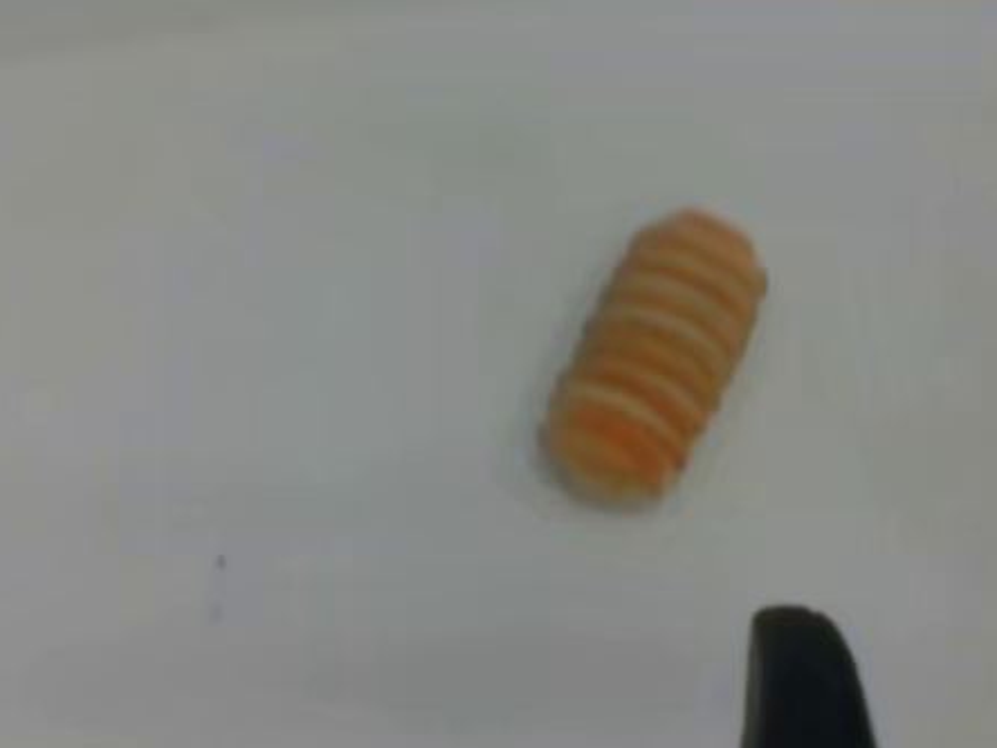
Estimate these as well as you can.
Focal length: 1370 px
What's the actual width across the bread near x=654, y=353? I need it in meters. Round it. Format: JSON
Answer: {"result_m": 0.06}
